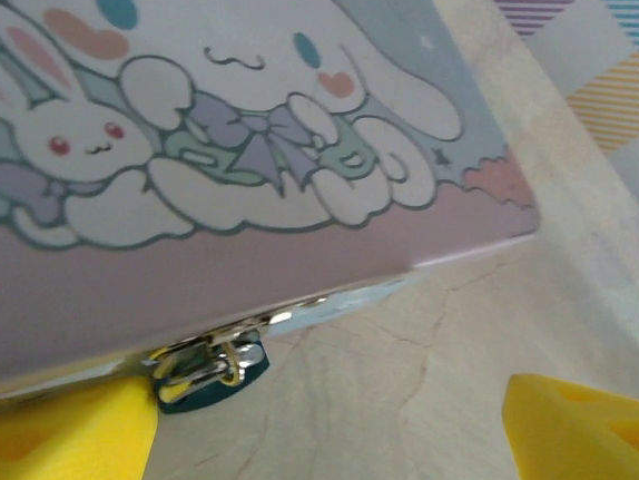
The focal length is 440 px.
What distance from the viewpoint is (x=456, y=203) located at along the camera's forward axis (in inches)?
3.49

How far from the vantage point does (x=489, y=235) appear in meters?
0.091

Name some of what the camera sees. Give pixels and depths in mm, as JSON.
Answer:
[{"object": "padlock", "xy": [205, 373], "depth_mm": 84}, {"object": "pastel tin", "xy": [255, 133], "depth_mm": 67}]

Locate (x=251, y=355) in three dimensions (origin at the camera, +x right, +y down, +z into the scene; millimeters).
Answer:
(-14, 23, 88)

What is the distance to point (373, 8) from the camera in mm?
101

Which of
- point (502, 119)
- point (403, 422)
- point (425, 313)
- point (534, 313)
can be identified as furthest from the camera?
point (502, 119)

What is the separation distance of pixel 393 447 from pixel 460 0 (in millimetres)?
416

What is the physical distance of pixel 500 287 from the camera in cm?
23.2

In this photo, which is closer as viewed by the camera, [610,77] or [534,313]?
[534,313]

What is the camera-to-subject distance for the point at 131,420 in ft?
0.278

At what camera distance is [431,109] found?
0.097 metres

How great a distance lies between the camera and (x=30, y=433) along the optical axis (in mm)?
70

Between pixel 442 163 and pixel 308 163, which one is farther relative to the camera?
pixel 442 163

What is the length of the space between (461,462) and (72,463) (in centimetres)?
14.1

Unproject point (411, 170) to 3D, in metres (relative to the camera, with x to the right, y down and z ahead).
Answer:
(0.018, -0.013, 0.085)

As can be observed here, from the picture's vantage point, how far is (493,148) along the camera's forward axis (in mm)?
106

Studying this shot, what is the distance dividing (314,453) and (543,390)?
0.247ft

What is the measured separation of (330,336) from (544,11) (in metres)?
0.548
